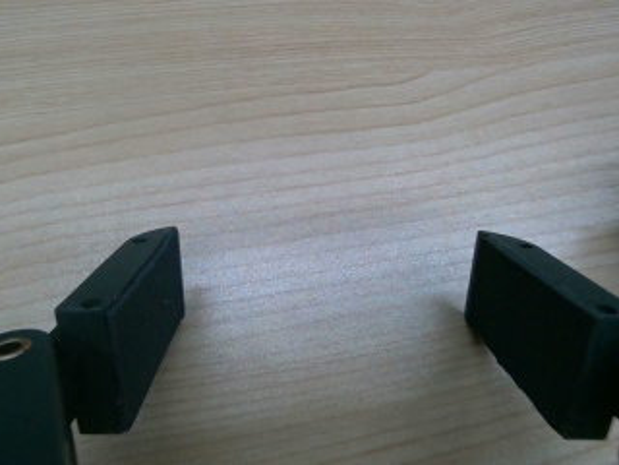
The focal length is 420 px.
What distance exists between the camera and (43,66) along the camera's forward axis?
0.464 ft

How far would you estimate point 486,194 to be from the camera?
0.126 m

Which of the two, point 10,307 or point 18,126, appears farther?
point 18,126

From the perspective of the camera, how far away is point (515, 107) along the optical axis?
0.144 m

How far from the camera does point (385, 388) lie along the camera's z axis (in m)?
0.098

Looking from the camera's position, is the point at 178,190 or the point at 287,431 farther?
the point at 178,190

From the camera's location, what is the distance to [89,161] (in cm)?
12.3

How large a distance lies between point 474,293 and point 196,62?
118mm

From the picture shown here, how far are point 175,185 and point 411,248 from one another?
0.229ft

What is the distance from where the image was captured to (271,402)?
0.312 ft

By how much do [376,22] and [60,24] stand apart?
0.396 ft

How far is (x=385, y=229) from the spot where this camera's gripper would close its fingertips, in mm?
19

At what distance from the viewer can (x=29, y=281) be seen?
0.342 feet

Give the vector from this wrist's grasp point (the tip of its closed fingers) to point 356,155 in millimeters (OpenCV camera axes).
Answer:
(11, -30, 17)

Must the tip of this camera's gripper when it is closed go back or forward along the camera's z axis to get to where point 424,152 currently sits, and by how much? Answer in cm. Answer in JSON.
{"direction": "forward", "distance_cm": 1.9}

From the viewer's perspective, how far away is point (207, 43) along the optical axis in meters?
0.151

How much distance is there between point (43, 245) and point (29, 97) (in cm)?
5.9

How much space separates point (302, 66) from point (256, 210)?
2.41 inches

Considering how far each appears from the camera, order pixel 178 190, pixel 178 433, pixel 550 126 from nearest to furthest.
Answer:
1. pixel 178 433
2. pixel 178 190
3. pixel 550 126

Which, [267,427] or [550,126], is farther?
[550,126]

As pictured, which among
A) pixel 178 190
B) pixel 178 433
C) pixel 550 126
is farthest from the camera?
pixel 550 126

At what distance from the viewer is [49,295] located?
103mm

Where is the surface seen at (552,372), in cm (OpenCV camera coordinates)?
(4.0, 2.3, 7.1)

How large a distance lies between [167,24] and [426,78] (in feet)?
0.324

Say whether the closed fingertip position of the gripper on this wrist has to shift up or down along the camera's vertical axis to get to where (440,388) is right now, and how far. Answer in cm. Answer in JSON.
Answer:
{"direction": "down", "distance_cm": 3.0}

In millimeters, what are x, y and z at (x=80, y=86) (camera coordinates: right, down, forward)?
(-79, -50, 138)

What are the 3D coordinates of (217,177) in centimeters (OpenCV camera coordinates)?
(-2.7, -1.6, 12.3)
